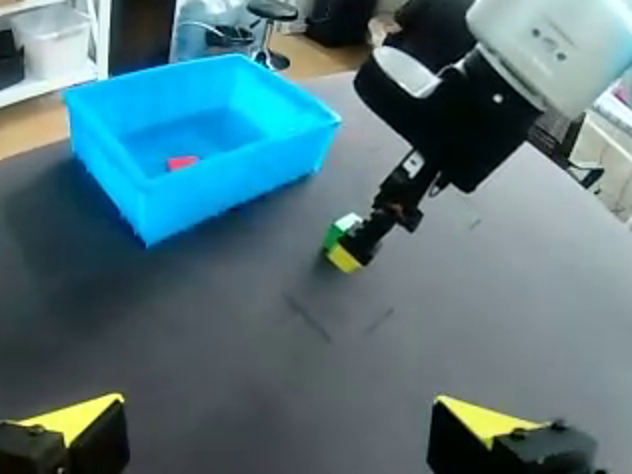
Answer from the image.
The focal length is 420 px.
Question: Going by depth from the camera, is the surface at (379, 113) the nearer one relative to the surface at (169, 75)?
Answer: yes

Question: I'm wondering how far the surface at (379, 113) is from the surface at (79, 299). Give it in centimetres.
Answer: 24.9 centimeters

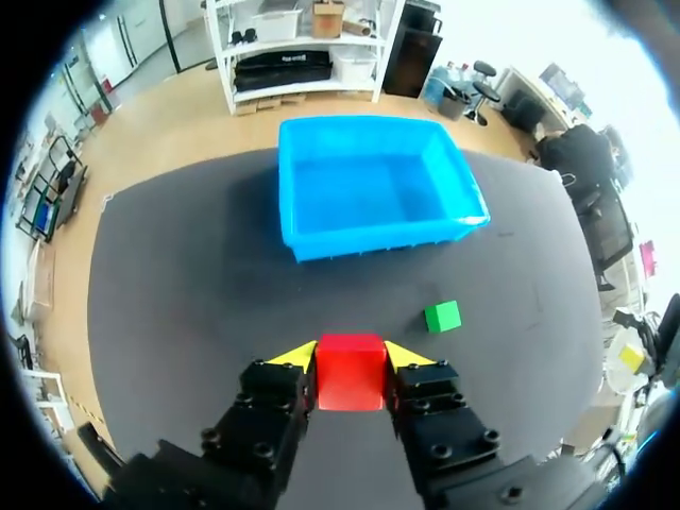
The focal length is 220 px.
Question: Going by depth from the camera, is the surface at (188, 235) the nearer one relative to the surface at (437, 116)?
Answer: yes

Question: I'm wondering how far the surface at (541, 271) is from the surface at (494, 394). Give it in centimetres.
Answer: 23.7 centimeters

